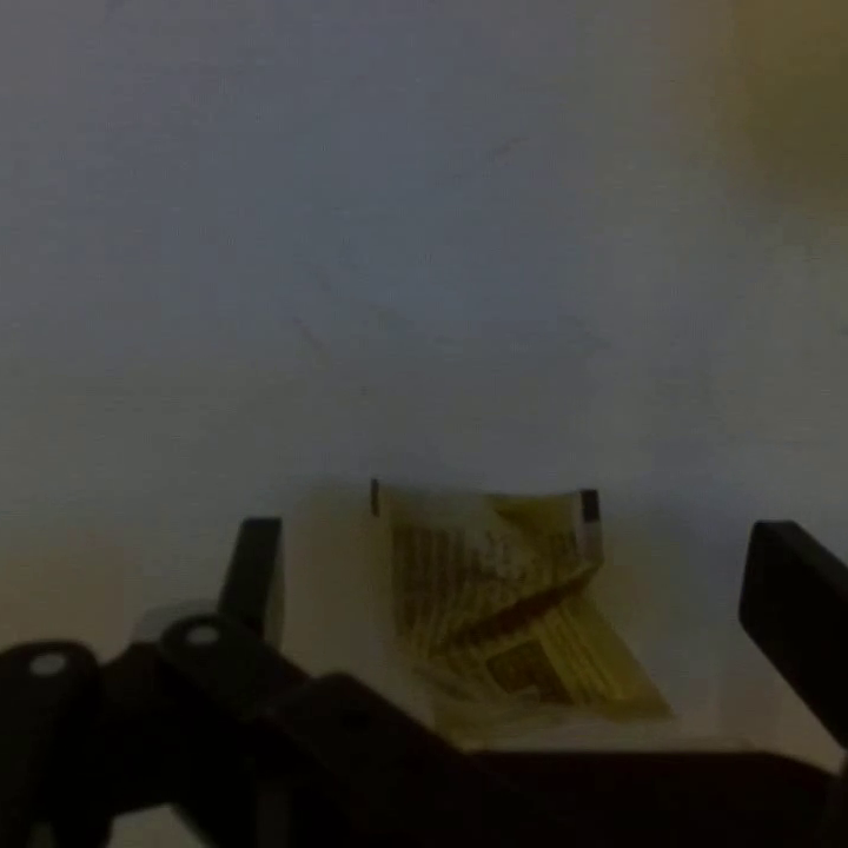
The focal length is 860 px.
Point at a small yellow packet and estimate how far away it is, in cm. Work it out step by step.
Pixel: (515, 649)
Edge pixels: (500, 496), (541, 726)
Span in pixels = √((541 - 500)² + (726 - 496)²) = 234 px
Actual span ≈ 4.4 cm
Depth = focal length × actual span / span in pixels = 860 × 4.4 / 234 = 16.2 cm
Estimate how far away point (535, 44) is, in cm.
14.6
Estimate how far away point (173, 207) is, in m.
0.157
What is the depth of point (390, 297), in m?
0.159
